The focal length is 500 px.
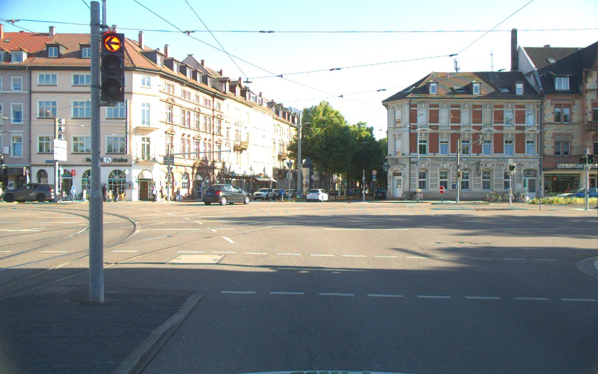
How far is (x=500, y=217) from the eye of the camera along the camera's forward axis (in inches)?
892

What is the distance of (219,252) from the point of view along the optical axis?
420 inches

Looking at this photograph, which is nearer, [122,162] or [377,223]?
[377,223]

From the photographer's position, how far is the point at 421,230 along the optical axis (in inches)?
653

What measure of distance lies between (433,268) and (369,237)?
16.5ft

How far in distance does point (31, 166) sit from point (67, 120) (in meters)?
6.35

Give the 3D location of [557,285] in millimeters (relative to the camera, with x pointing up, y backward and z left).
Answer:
(-1535, -7973, -4023)

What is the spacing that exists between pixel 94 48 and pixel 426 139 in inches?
2154

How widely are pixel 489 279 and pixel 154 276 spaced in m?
5.44

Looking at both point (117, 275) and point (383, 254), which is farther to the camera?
point (383, 254)

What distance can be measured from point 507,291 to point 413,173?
2024 inches

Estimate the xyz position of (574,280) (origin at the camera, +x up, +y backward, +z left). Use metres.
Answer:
(-1.55, -8.42, -4.53)

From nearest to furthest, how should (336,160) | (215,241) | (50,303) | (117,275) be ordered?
1. (50,303)
2. (117,275)
3. (215,241)
4. (336,160)

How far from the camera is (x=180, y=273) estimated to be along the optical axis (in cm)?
812

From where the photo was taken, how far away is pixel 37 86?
2245 inches

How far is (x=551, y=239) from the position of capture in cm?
1451

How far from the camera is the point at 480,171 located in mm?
57030

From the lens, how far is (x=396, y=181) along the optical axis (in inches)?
2341

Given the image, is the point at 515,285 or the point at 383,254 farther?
the point at 383,254

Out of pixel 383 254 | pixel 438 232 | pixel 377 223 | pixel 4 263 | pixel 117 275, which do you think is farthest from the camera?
pixel 377 223

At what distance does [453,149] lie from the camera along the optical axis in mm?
57930

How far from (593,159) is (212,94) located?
49.4 meters

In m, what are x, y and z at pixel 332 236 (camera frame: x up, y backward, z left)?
(-1.44, -14.44, -0.83)
